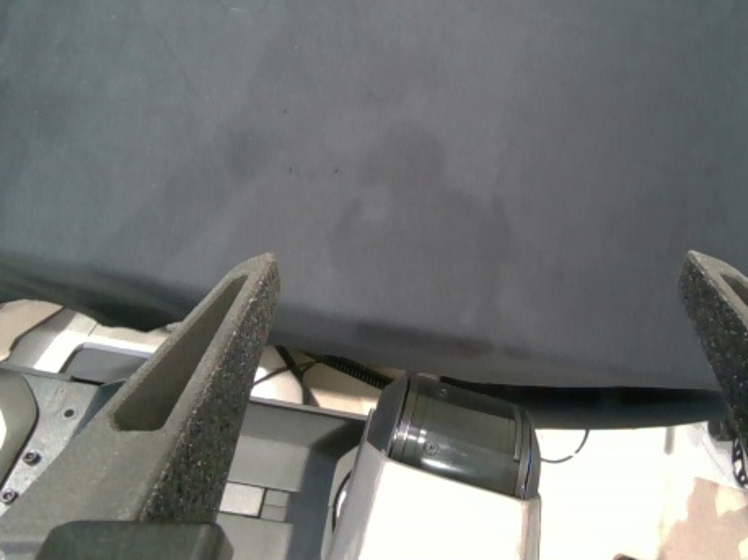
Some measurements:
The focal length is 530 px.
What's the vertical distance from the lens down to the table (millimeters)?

377 millimetres

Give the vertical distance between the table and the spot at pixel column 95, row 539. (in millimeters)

305 millimetres

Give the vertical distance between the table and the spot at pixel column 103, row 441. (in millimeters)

293 millimetres

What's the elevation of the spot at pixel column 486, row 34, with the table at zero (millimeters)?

0 millimetres

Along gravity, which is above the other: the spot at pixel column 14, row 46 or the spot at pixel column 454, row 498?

the spot at pixel column 454, row 498

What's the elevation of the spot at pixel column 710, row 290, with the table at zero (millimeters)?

278 millimetres

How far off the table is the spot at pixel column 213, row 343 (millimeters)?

277 millimetres

